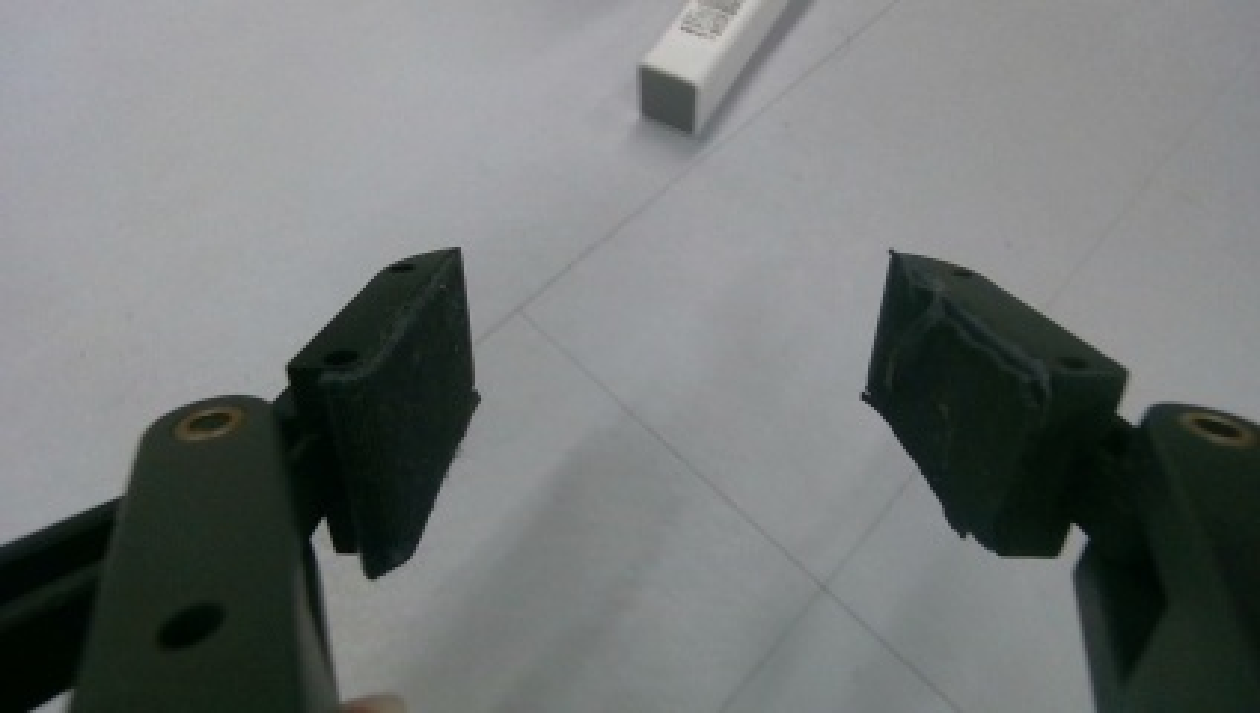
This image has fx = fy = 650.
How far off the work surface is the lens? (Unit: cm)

The camera is at 13.6 centimeters.

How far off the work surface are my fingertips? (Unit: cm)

The tips are 4.2 centimeters up.

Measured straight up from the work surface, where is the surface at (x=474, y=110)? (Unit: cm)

Its height is 0.0 centimeters.

